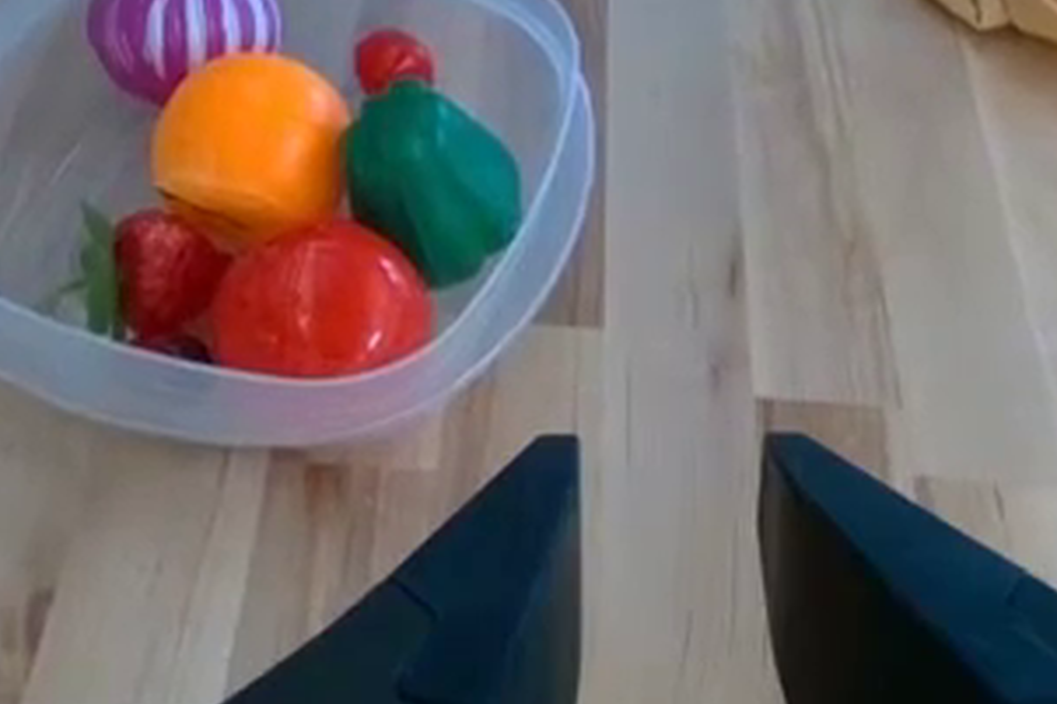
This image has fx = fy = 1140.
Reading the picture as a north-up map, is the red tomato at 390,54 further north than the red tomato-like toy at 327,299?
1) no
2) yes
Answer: 2)
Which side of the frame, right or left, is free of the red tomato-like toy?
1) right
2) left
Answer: 1)
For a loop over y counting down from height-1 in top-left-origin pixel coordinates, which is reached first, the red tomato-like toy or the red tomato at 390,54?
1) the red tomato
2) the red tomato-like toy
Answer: 2)
